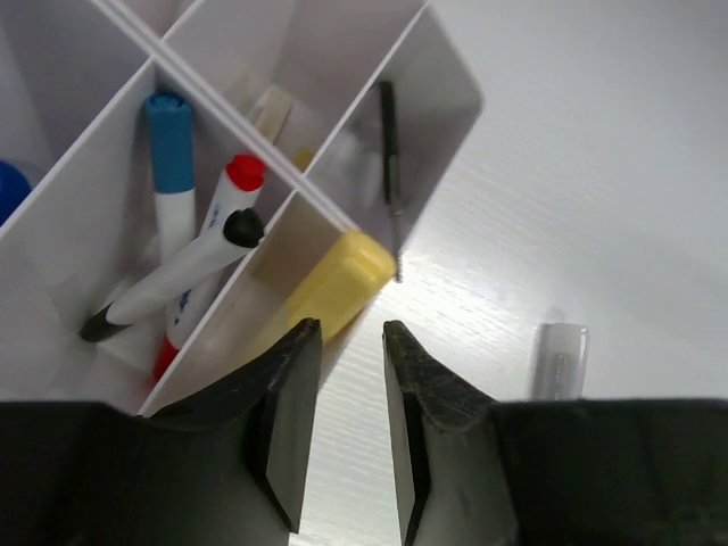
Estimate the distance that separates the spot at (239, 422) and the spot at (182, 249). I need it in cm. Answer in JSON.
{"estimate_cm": 10.3}
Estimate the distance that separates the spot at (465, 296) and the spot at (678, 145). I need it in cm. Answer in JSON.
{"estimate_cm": 21.5}
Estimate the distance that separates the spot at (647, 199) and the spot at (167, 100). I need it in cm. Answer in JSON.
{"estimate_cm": 31.6}
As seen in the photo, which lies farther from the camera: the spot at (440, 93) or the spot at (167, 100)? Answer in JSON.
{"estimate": "spot at (440, 93)"}
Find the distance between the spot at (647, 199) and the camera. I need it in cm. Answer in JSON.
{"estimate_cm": 31.2}
